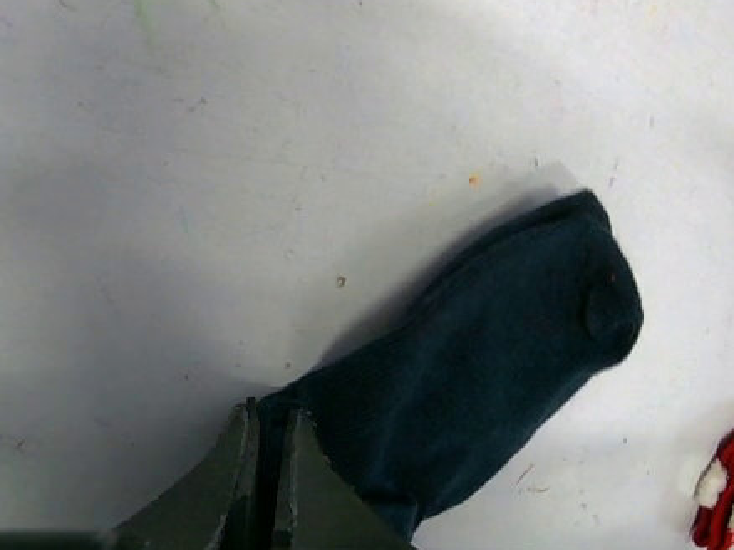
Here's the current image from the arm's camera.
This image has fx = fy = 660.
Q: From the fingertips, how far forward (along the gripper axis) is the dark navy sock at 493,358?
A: I'd say 2.8 centimetres.
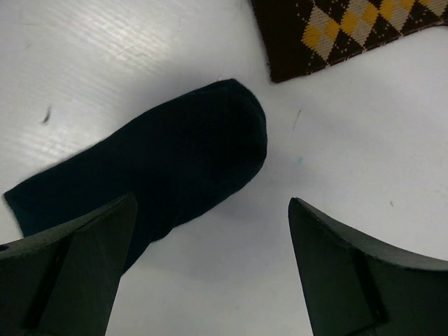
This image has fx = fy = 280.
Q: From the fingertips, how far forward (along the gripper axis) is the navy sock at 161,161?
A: I'd say 3.6 centimetres.
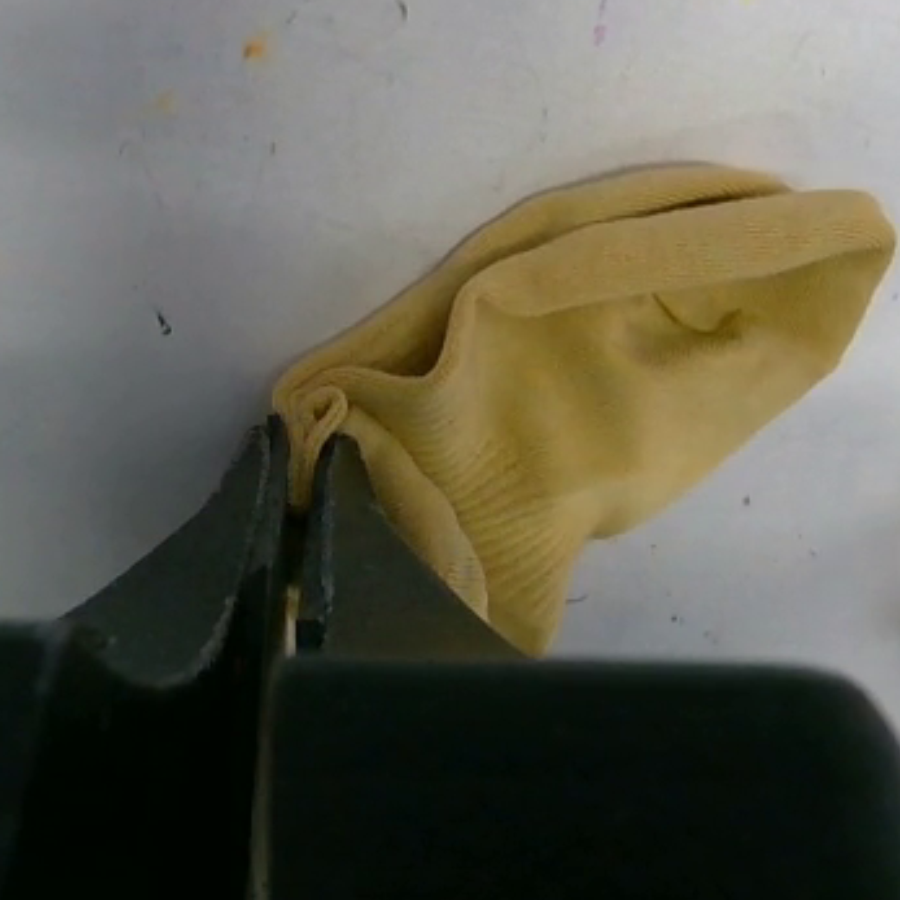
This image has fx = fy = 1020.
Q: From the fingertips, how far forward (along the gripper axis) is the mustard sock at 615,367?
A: I'd say 1.7 centimetres.
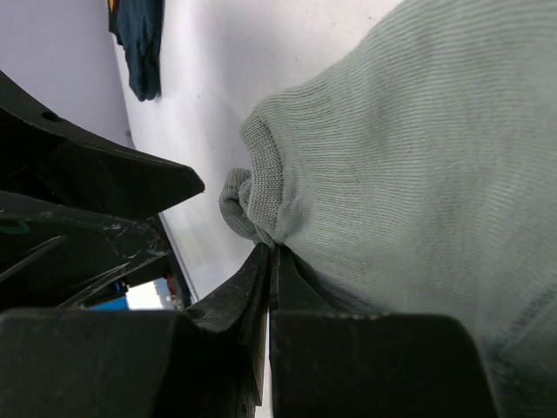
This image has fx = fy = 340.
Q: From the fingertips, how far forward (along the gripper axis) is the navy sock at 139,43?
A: I'd say 19.8 centimetres.
